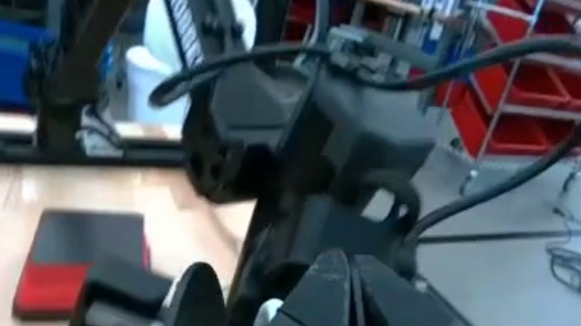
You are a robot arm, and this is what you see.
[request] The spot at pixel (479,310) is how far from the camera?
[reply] approximately 76 inches
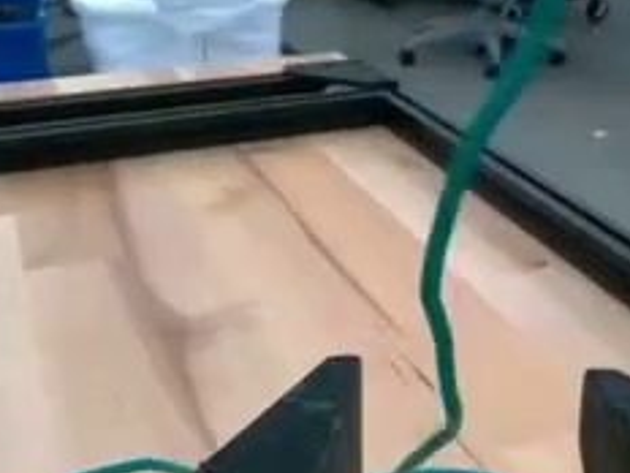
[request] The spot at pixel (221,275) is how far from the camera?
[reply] approximately 15 inches
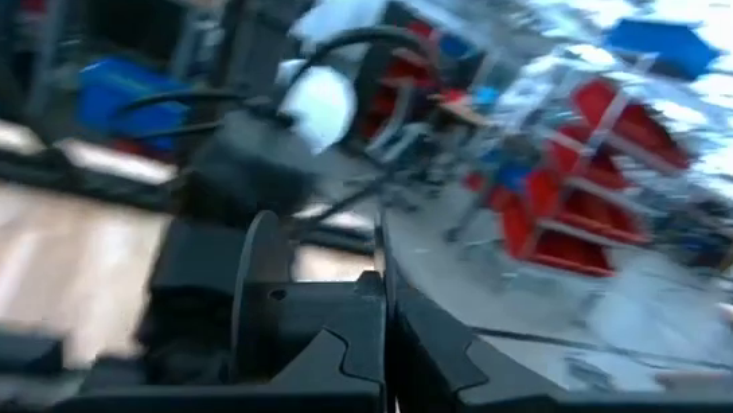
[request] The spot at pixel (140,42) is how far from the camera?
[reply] approximately 117 inches
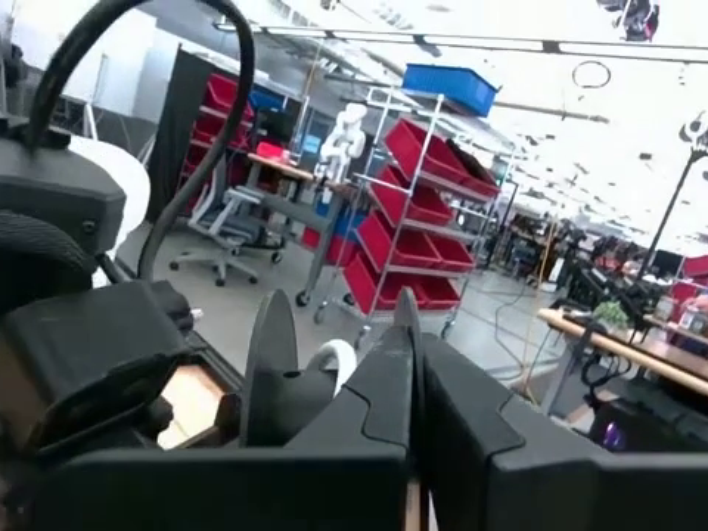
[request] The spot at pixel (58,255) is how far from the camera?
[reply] approximately 7 inches
